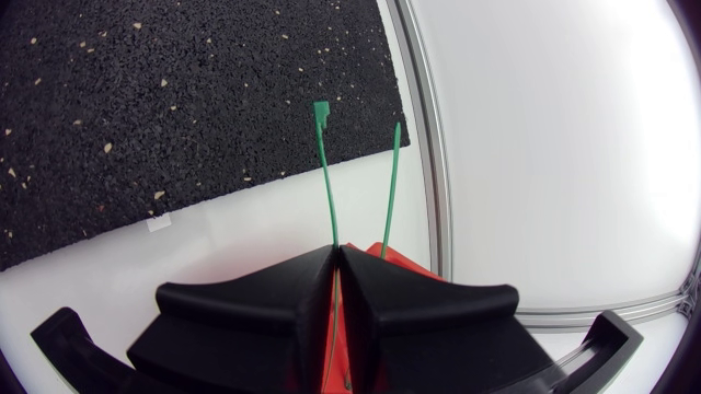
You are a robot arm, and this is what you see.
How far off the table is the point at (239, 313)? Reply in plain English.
Its height is 11.2 cm.
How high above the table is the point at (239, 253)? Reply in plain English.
Its height is 0.0 cm.
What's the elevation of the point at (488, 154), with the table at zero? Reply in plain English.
Its height is 11.4 cm.
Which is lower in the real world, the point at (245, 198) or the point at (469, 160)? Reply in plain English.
It's the point at (245, 198).
